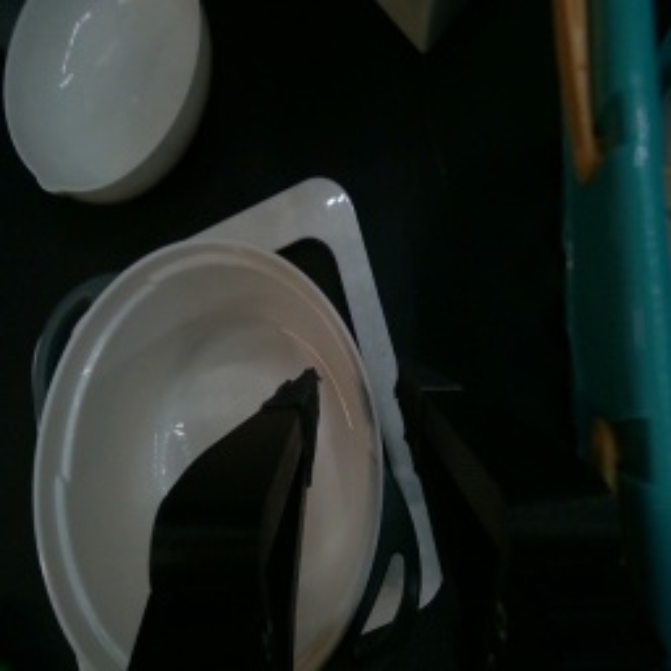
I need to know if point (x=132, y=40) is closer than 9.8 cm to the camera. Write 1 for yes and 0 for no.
0

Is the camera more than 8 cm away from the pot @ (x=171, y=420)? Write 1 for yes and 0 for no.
1

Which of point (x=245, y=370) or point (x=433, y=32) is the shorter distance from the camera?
Point (x=245, y=370)

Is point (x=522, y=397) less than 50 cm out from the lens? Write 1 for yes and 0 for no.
1

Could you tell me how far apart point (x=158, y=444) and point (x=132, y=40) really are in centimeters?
18.5 cm

